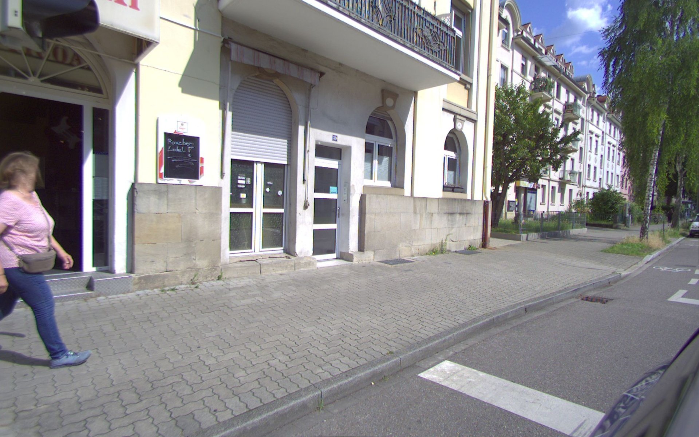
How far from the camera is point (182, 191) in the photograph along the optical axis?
536cm

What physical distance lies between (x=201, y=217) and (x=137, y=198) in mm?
935

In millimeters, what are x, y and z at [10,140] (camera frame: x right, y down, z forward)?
(-11055, -2337, 11929)

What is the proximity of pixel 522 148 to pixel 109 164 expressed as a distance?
1487 cm

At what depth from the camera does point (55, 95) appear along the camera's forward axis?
4.72m

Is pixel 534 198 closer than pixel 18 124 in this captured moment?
No

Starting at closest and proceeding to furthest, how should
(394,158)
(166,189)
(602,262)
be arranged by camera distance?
(166,189), (394,158), (602,262)

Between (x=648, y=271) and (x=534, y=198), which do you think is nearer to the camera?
(x=648, y=271)

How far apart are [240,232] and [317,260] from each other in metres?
1.65

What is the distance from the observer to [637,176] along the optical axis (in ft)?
55.0

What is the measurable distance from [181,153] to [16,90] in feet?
6.40

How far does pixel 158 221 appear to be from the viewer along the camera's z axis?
16.9 feet

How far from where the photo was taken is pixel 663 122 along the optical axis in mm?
14505

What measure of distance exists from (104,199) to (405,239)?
21.0ft

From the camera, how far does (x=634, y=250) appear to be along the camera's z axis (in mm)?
12503

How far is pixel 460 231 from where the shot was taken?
11.0 m

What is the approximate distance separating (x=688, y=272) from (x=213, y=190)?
1142cm

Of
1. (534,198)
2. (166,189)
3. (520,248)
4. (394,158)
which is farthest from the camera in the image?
(534,198)

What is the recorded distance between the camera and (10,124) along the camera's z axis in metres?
11.9

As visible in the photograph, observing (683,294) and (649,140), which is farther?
(649,140)

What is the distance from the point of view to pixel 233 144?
6277mm

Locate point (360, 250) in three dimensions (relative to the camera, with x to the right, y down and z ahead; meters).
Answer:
(0.37, 0.78, 8.17)

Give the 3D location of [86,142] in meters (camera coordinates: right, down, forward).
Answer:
(-3.55, -0.96, 4.97)
